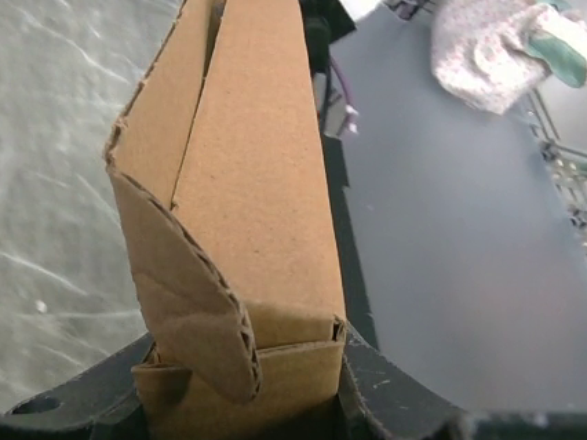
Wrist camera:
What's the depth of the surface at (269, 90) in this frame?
about 5.6 inches
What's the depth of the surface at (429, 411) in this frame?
about 2.9 inches
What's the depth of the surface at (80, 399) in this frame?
about 3.0 inches
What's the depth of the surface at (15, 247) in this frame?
about 15.3 inches
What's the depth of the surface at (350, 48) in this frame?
about 28.8 inches
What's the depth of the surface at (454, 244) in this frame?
about 24.3 inches
